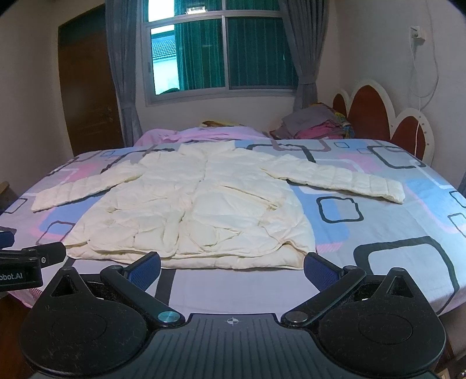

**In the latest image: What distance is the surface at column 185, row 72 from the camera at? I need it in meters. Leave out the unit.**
2.08

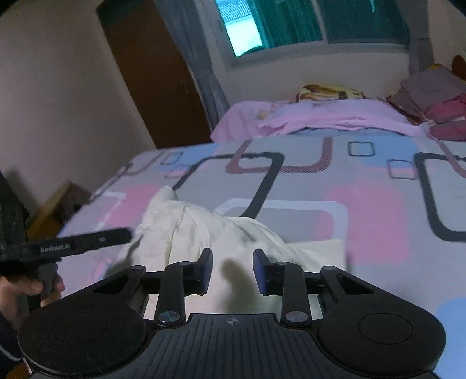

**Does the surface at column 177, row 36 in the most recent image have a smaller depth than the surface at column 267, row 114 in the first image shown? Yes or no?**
Yes

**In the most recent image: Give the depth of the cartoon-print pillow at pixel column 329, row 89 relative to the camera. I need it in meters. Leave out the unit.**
1.30

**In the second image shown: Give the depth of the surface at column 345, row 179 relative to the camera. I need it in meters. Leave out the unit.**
0.36

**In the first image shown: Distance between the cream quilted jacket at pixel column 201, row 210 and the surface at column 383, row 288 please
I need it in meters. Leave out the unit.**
0.42

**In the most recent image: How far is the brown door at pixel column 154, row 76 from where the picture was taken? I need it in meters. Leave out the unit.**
1.94

